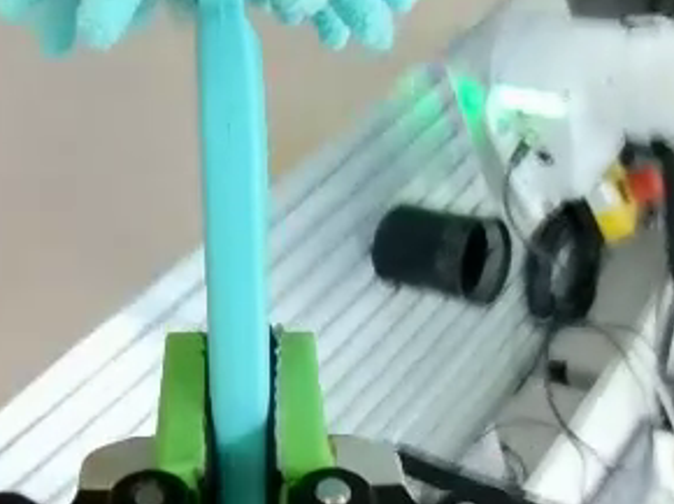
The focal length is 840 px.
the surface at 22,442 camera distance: 55.0 centimeters.
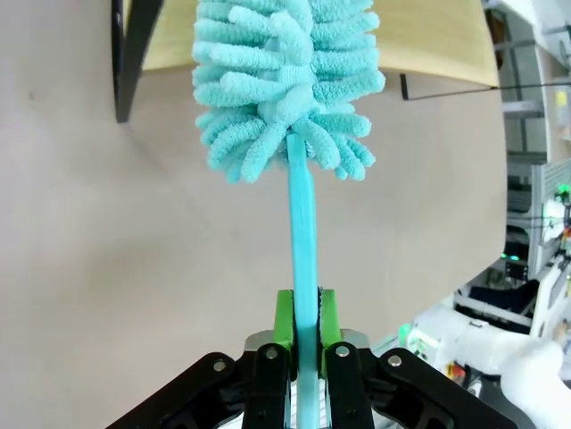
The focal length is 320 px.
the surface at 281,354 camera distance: 10.3 centimeters.
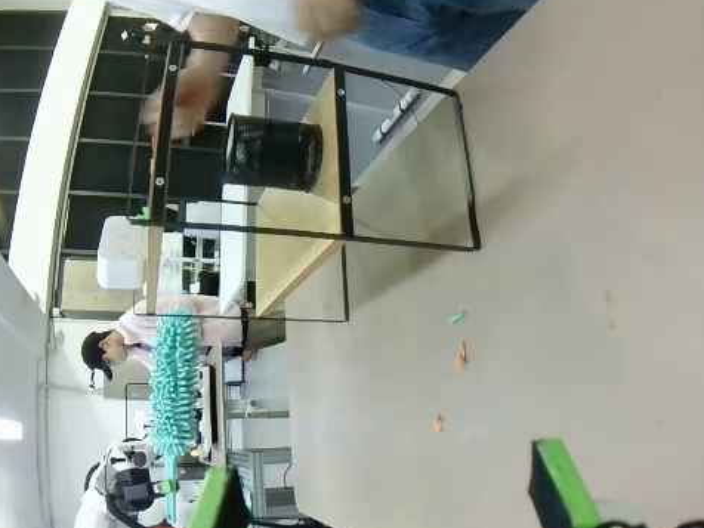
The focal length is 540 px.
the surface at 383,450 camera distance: 76.0 centimeters.
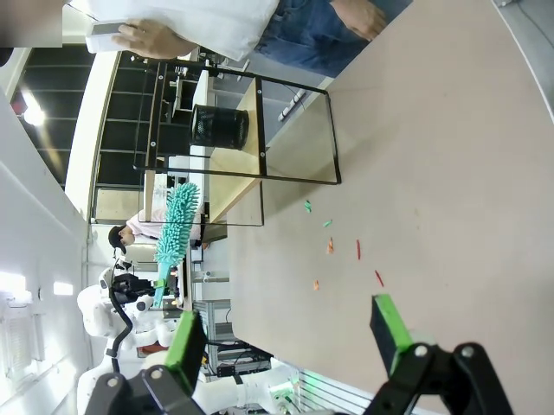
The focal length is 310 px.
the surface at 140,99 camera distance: 521.7 centimeters.
